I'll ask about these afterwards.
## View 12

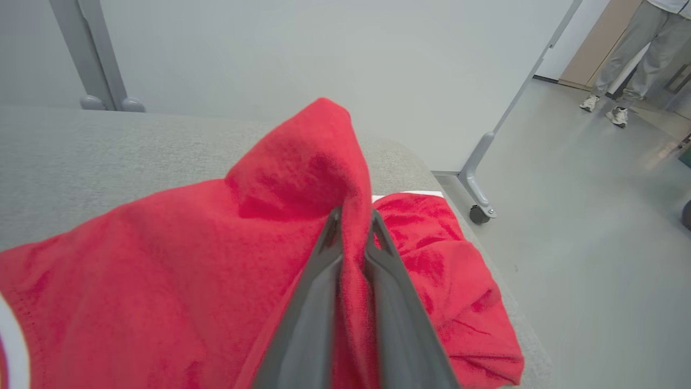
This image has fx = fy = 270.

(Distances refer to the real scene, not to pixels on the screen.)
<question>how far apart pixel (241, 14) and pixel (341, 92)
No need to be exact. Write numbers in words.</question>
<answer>twenty-five centimetres</answer>
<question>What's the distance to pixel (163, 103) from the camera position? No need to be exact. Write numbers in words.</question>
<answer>fifty-six centimetres</answer>
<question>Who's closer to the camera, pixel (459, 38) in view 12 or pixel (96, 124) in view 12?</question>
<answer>pixel (96, 124) in view 12</answer>
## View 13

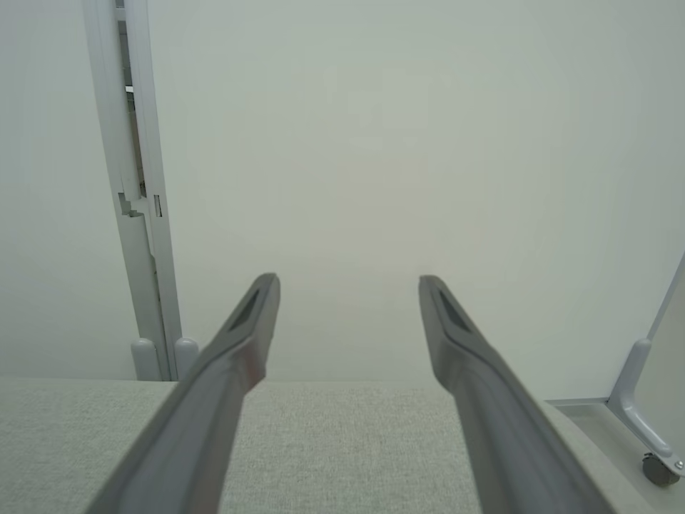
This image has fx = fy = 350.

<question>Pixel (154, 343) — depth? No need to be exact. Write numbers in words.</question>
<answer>sixty-two centimetres</answer>
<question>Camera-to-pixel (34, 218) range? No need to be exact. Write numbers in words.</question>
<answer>fifty-three centimetres</answer>
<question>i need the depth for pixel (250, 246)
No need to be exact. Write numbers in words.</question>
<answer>fifty-eight centimetres</answer>
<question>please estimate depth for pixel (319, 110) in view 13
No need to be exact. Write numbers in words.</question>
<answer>fifty-one centimetres</answer>
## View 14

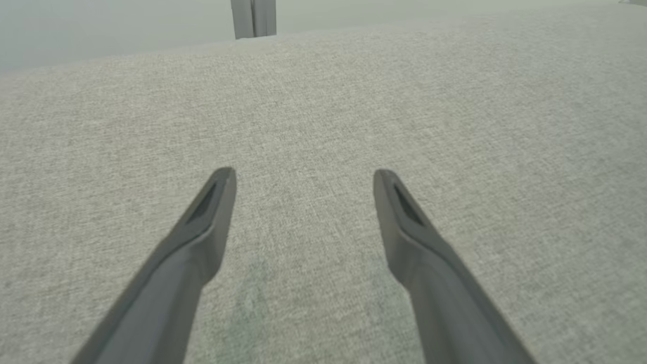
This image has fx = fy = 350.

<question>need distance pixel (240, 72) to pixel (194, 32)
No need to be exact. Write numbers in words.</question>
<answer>thirty-six centimetres</answer>
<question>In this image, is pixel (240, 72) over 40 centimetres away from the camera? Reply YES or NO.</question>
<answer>NO</answer>
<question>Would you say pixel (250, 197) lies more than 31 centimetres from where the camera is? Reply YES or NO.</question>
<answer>NO</answer>
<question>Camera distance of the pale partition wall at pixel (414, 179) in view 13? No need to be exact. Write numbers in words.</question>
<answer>fifty-six centimetres</answer>
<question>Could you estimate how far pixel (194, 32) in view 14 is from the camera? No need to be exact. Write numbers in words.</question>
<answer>fifty-two centimetres</answer>
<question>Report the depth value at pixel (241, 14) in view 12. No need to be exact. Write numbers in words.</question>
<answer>forty-nine centimetres</answer>
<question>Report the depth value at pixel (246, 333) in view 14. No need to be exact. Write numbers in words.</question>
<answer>twelve centimetres</answer>
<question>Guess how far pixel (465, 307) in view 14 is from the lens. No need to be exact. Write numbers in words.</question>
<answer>seven centimetres</answer>
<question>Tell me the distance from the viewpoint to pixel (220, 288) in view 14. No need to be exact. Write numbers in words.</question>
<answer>twelve centimetres</answer>
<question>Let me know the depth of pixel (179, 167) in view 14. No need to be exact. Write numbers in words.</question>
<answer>sixteen centimetres</answer>
